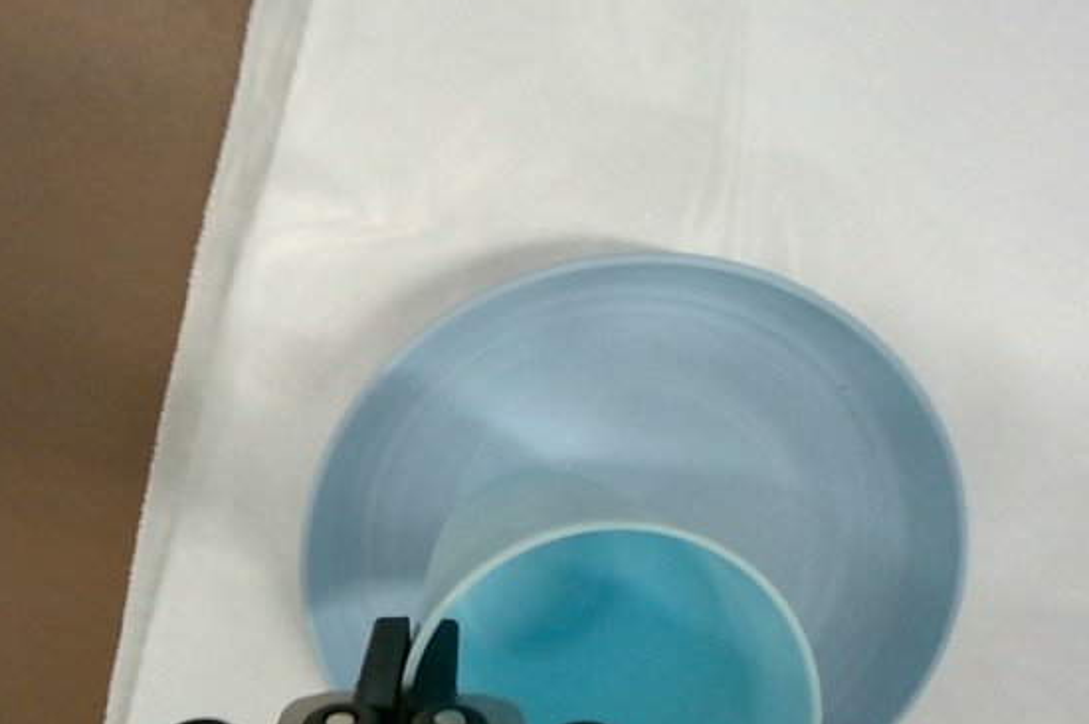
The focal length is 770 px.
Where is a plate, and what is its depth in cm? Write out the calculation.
Pixel: (695, 384)
Opposite edges: (337, 433), (963, 566)
Apparent size = sqrt((963 - 337)**2 + (566 - 433)**2) = 640 px
True size ~ 19.7 cm
Distance from the camera = focal length * true size / apparent size = 770 * 19.7 / 640 = 23.7 cm
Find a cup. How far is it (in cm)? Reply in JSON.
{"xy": [602, 614], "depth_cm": 21.8}
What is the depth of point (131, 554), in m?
0.254
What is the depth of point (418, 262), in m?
0.226
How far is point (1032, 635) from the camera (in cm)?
25.6
